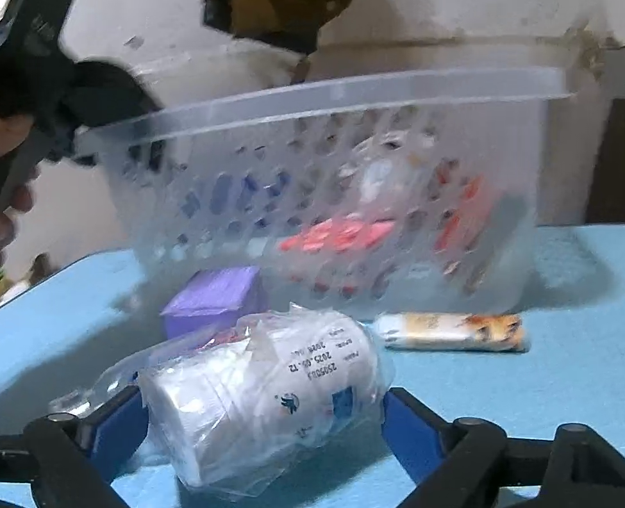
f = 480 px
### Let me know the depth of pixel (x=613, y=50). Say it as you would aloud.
One hundred three centimetres.

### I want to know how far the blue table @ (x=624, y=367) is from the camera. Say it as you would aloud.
Eighteen centimetres.

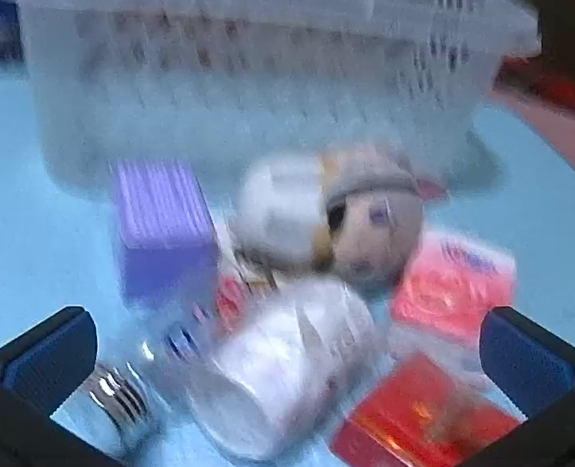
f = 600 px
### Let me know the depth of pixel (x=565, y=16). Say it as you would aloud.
One hundred centimetres.

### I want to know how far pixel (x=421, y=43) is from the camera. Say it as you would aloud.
Twenty-seven centimetres.

